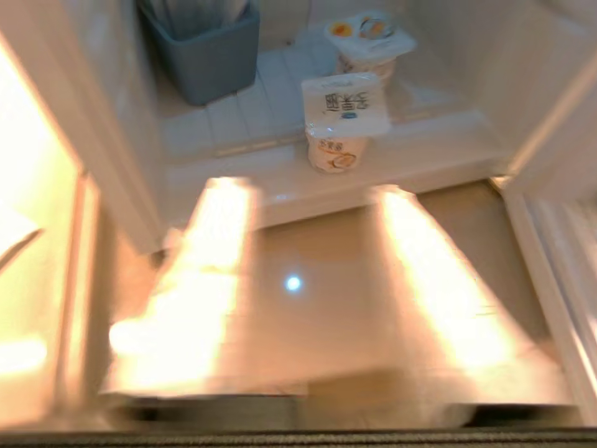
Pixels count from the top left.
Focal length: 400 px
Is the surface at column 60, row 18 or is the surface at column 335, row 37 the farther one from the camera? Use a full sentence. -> Ranking the surface at column 60, row 18 and the surface at column 335, row 37 by depth, the farther comes out as the surface at column 335, row 37.
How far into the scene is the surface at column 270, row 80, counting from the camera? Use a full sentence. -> The surface at column 270, row 80 is at a depth of 401 mm.
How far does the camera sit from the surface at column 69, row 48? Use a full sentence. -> The surface at column 69, row 48 sits 177 mm from the camera.
